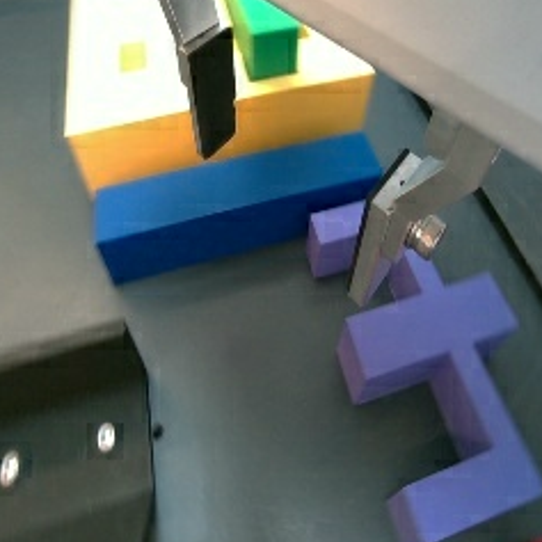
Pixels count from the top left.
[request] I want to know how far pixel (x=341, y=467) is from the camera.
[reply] 8.0 inches
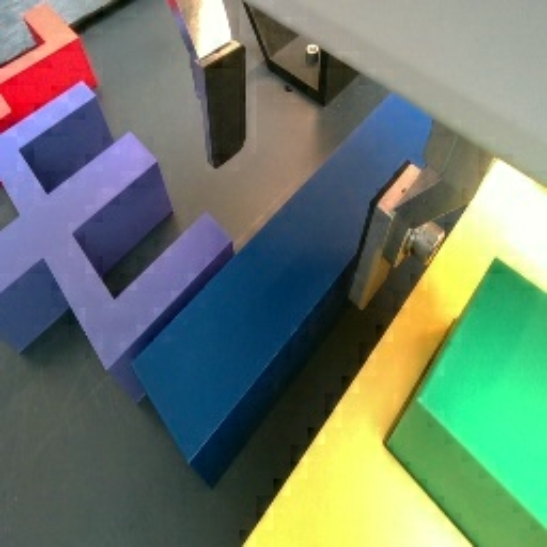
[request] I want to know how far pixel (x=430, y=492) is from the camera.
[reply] 3.3 inches
